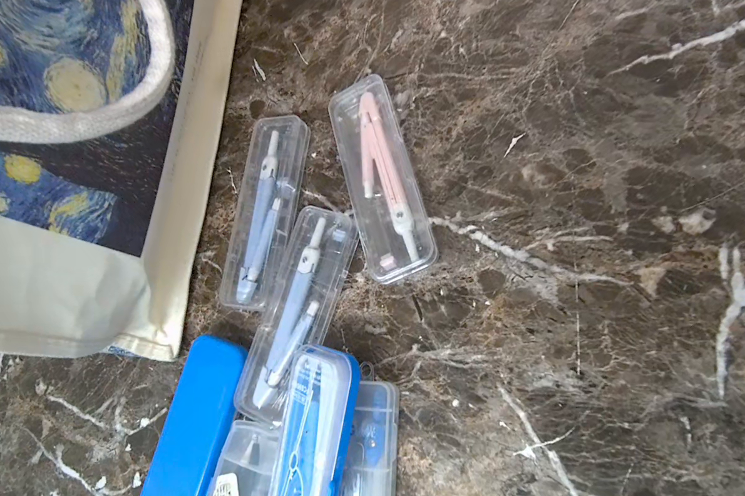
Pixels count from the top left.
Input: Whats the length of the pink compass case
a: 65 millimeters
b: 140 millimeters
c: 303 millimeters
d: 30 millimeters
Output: b
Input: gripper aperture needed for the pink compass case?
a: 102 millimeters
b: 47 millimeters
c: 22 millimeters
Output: b
